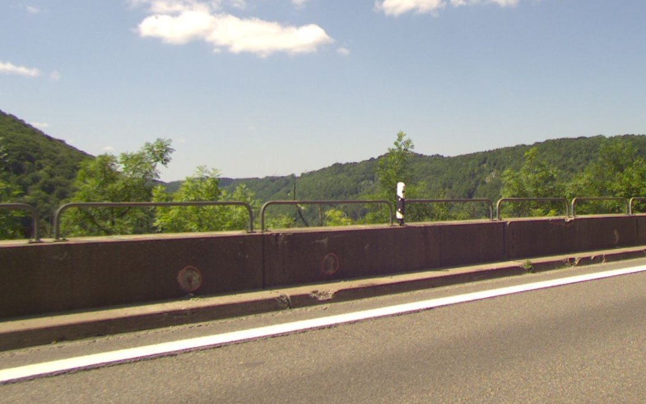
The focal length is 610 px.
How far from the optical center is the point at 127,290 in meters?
7.12

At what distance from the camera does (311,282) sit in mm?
8414

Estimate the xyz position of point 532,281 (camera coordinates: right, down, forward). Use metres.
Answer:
(3.27, 1.20, 9.17)

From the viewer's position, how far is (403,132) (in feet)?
50.1

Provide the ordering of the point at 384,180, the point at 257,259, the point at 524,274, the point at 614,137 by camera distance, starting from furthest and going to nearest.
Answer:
the point at 614,137 → the point at 384,180 → the point at 524,274 → the point at 257,259

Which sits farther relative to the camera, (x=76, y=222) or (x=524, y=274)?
(x=76, y=222)

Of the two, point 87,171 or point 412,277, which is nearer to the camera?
point 412,277

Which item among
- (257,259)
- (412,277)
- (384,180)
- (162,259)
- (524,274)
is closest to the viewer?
(162,259)

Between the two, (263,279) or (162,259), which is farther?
(263,279)

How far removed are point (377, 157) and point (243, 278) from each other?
831 cm

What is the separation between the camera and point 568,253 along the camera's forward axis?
11.5 m

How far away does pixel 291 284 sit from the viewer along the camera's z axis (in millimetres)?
8298

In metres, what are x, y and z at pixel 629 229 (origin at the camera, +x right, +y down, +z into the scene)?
(7.13, 0.63, 13.44)

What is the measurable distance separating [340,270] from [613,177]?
2503 centimetres

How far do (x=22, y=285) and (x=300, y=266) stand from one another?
10.8ft

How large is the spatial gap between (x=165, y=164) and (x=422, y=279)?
9892 millimetres

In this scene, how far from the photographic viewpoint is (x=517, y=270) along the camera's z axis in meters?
10.1

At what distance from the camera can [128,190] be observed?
16.2 m

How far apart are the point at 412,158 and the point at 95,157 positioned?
8.20 metres

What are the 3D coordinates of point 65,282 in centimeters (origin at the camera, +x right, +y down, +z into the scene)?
(-269, 81, 680)

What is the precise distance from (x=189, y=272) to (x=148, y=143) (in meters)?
9.75

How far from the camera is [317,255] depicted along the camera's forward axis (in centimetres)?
859

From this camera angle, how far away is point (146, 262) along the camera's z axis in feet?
23.9
